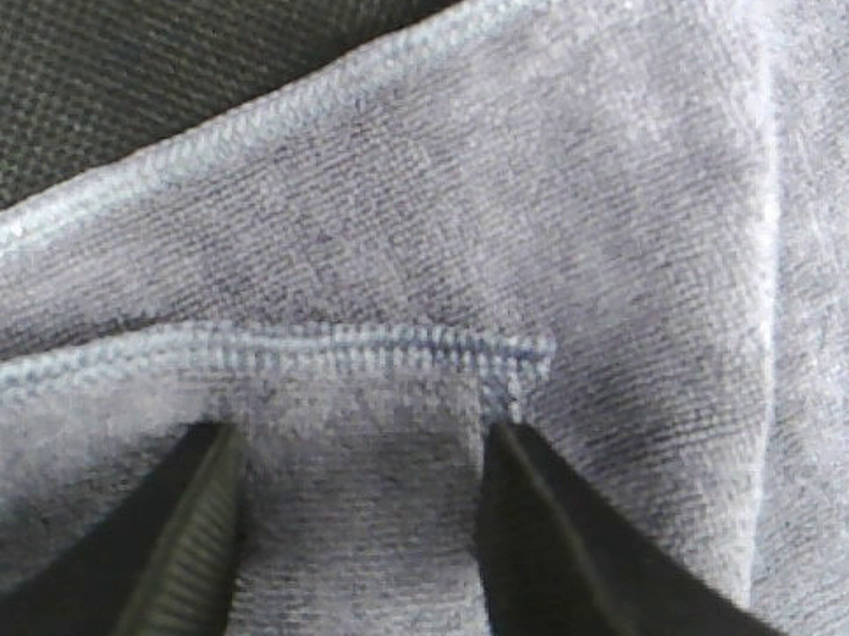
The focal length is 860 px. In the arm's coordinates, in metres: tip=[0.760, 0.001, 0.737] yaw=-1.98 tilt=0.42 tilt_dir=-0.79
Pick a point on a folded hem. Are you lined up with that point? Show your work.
Folded hem: at (331, 346)
Going straight down, the gripper lands at: (355, 478)
Offset right in the picture: about -0.004 m
Offset up in the picture: about 0.019 m
Picture right, in the arm's axes = (cos(yaw), sin(yaw)) = (cos(-1.98), sin(-1.98)) = (-0.398, -0.917)
Picture up, in the arm's axes = (-sin(yaw), cos(yaw)) = (0.917, -0.398)
Move = offset right * picture right + offset up * picture up = -0.004 * (-0.398, -0.917) + 0.019 * (0.917, -0.398) = (0.019, -0.004) m
Goal = tip + move = (0.760, 0.001) + (0.019, -0.004) = (0.779, -0.003) m
Length of the move = sqrt(0.019^2 + (-0.004)^2) = 0.019 m
Lined up (within 0.02 m)? 0.019 < 0.02, so yes
